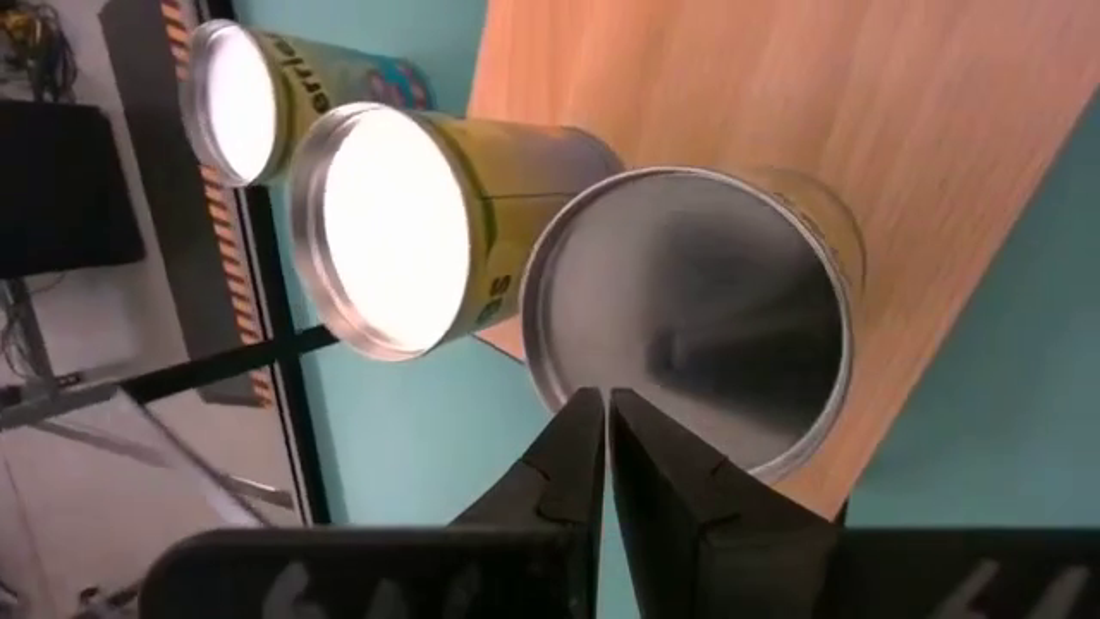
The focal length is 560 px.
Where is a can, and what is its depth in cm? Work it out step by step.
Pixel: (430, 191)
Edge pixels: (434, 347), (462, 118)
Apparent size = √((462 - 434)² + (347 - 118)²) = 231 px
Actual size ≈ 6.0 cm
Distance = focal length × actual size / apparent size = 560 × 6.0 / 231 = 14.5 cm
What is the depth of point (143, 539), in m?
2.862
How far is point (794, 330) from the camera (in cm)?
12.1
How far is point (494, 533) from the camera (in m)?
0.035
